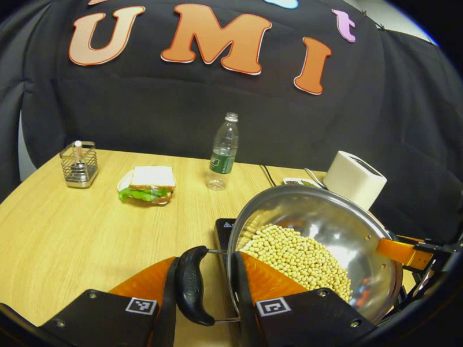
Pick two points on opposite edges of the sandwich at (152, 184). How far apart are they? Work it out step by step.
True size ≈ 11.1 cm
Edges: (128, 183), (174, 185)
Size in pixels = √((174 - 128)² + (185 - 183)²) = 46 px
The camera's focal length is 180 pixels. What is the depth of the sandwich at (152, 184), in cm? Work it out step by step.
Depth = focal length · true size / size in pixels = 180 · 11.1 / 46 = 43.4 cm
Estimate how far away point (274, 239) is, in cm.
23.4
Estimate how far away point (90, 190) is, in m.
0.413
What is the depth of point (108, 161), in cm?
57.2
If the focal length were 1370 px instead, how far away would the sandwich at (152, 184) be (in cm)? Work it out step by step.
Depth = focal length · true size / size in pixels = 1370 · 11.1 / 46 = 330.6 cm
